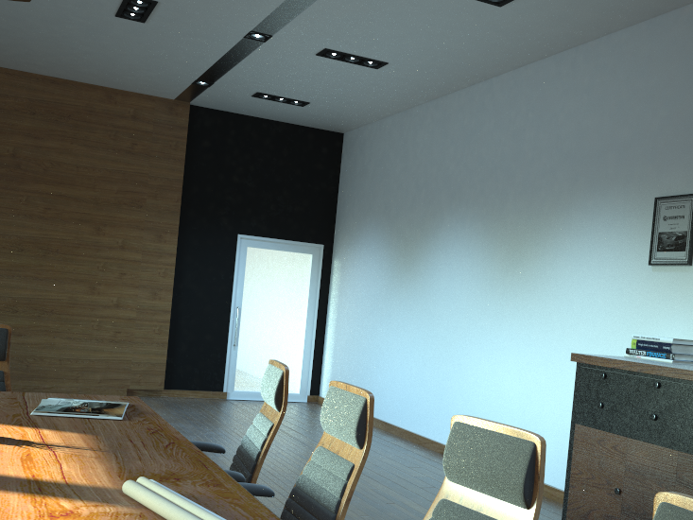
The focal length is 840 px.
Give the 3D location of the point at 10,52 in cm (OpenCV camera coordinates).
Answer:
(-354, -218, 917)

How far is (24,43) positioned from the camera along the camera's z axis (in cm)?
878

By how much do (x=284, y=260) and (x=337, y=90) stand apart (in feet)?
9.27

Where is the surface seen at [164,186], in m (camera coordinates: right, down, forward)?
(-2.24, -0.90, 10.56)

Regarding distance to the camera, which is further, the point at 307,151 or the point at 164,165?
the point at 307,151

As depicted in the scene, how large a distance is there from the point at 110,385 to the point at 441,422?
431cm

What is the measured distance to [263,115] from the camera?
11.0 m

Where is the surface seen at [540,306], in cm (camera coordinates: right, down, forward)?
(164, 40, 703)

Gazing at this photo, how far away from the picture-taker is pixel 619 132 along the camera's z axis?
20.9 ft

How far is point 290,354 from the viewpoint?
1131 centimetres

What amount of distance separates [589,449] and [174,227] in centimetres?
676

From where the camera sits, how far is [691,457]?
14.5 ft

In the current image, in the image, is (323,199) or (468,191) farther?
(323,199)

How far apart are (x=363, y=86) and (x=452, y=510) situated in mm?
7069

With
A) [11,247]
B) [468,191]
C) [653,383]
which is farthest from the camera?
[11,247]

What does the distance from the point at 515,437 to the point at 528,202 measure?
17.4 feet

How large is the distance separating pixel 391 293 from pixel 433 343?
1.20 m

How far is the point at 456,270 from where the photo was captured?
8404mm

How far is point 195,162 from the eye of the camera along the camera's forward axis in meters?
10.8

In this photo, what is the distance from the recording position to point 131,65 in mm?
9179

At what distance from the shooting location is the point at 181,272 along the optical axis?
1073 cm

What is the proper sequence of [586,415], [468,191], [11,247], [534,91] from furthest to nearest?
1. [11,247]
2. [468,191]
3. [534,91]
4. [586,415]

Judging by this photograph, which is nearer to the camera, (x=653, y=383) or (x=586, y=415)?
(x=653, y=383)
